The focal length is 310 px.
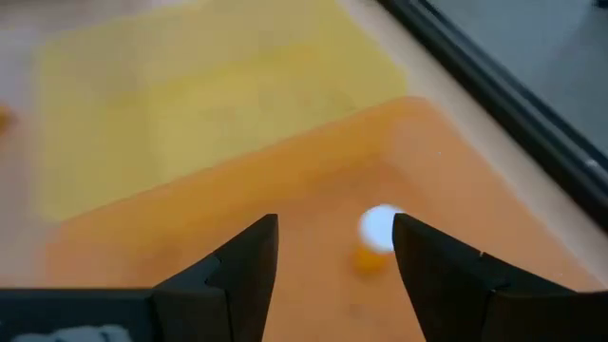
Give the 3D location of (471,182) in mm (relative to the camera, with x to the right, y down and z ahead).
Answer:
(138, 8, 254)

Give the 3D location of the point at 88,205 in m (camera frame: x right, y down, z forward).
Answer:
(-0.177, 0.027, 0.249)

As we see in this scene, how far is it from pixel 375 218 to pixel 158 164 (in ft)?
0.64

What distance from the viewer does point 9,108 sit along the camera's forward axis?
30.6cm

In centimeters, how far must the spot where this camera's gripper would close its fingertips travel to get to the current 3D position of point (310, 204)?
13.7

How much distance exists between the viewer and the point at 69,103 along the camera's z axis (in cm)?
30.9

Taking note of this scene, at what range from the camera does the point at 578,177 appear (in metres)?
0.24

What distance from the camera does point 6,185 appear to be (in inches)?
10.22

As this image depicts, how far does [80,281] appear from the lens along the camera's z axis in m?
0.22

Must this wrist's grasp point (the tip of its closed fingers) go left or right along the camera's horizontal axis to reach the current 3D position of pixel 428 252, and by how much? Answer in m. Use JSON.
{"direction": "right", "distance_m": 0.022}

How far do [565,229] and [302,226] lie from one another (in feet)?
0.66

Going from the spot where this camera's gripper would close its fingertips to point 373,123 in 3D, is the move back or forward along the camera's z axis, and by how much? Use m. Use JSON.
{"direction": "forward", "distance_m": 0.107}

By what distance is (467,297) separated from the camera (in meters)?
0.07

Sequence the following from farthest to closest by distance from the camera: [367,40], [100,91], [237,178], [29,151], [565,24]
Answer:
[565,24], [100,91], [29,151], [367,40], [237,178]

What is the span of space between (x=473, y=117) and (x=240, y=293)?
295 mm

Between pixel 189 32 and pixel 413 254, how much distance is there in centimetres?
29.7

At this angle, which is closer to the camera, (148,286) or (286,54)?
(148,286)

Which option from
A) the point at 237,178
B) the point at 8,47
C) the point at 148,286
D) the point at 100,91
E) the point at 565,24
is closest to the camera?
the point at 237,178

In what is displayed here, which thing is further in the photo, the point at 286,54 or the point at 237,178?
the point at 286,54

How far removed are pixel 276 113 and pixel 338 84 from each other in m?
0.07

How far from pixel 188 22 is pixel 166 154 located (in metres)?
0.13

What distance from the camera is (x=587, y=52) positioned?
1.60 m

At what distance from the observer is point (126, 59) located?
0.29 metres

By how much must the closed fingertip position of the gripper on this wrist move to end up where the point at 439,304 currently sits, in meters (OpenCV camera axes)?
(0.023, 0.014, -0.033)

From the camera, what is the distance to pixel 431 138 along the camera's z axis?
0.28 meters

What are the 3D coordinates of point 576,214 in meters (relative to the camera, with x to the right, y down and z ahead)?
(0.212, 0.032, 0.238)
